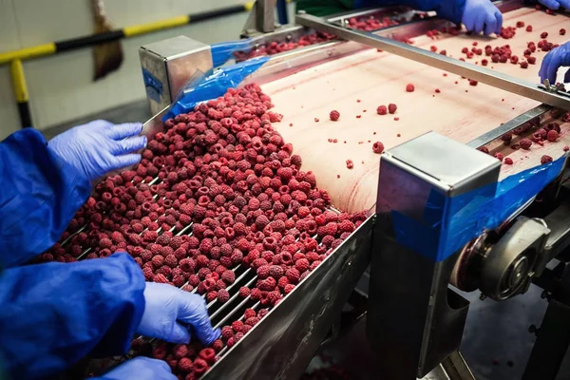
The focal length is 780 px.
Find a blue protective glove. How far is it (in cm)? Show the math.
Pixel: (100, 146)
Endpoints: (52, 150), (145, 142)
Size in the image = √((145 − 52)² + (150 − 142)²) = 93 px
True size ≈ 16.9 cm
Depth = focal length × true size ÷ size in the image = 780 × 16.9 ÷ 93 = 141.7 cm
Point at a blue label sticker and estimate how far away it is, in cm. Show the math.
Pixel: (152, 85)
Endpoints: (143, 67), (160, 102)
Size in the image = √((160 − 143)² + (102 − 67)²) = 39 px
True size ≈ 7.6 cm
Depth = focal length × true size ÷ size in the image = 780 × 7.6 ÷ 39 = 152.0 cm
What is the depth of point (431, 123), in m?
1.450
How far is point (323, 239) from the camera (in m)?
1.270
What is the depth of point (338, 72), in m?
1.662
